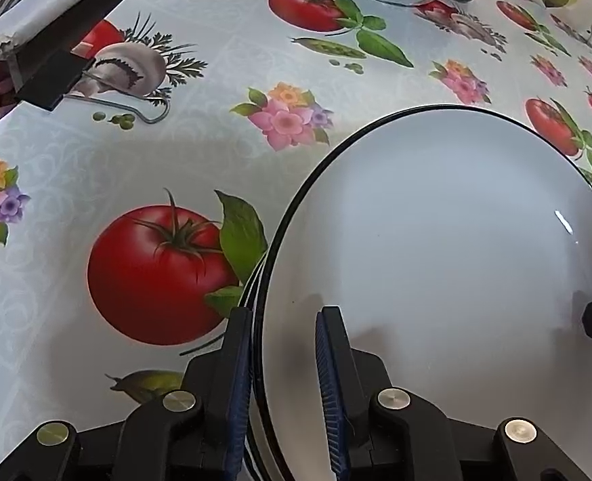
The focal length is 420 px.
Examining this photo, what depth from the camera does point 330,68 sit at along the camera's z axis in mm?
273

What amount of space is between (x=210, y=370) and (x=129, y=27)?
25.7 cm

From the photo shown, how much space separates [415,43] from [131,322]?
311 millimetres

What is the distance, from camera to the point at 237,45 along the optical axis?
0.26 metres

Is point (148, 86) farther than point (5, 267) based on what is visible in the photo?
Yes

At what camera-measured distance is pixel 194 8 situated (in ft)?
0.90

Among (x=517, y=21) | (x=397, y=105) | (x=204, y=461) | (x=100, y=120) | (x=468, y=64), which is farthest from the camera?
(x=517, y=21)

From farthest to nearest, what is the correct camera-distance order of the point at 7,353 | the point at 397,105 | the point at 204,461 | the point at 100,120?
the point at 397,105 > the point at 100,120 > the point at 7,353 > the point at 204,461

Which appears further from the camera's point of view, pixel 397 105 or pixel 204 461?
pixel 397 105

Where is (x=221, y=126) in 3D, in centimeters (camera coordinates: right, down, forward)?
(-4.2, -6.4, 22.5)

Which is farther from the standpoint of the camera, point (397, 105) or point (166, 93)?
point (397, 105)

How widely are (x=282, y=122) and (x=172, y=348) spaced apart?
142mm

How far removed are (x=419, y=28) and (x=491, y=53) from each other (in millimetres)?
86

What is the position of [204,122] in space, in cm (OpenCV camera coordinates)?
(-5.1, -6.6, 22.4)

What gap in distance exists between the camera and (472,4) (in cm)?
42.3

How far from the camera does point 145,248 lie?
0.18 m

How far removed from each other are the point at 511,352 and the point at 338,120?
167mm

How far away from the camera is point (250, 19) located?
11.11 inches

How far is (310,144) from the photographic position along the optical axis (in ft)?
0.77

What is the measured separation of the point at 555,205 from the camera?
0.534 feet

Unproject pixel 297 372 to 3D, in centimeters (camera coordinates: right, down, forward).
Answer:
(0.0, 3.8, 11.5)

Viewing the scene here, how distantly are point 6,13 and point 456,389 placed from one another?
38.5cm

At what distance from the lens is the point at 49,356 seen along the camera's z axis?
14.6 centimetres
